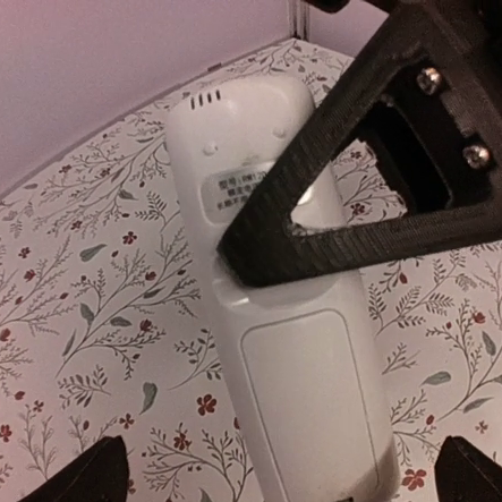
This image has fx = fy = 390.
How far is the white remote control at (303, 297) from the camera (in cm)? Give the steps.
Physical span ≈ 4.1 cm
Opposite edges: (211, 322), (360, 282)
Apparent span = √((360 − 211)² + (322 − 282)²) = 154 px
Depth = focal length × physical span / apparent span = 390 × 4.1 / 154 = 10.4 cm
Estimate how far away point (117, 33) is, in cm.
47.4
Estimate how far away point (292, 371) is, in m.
0.097
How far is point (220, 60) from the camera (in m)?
0.641
